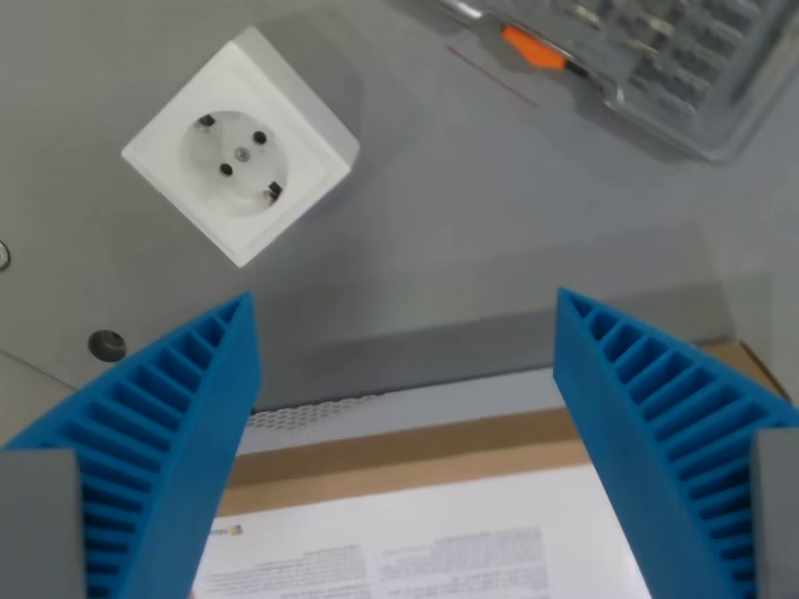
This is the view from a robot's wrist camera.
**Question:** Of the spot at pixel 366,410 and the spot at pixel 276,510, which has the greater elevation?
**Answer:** The spot at pixel 276,510.

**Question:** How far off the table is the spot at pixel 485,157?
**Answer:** About 0.0 cm.

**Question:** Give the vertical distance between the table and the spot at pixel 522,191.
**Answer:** About 0.0 cm.

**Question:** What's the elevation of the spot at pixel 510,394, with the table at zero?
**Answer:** About 1.9 cm.

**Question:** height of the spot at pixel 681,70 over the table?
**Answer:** About 1.8 cm.

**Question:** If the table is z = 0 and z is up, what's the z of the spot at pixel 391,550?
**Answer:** About 6.2 cm.

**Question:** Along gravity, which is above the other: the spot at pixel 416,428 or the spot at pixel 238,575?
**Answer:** The spot at pixel 238,575.

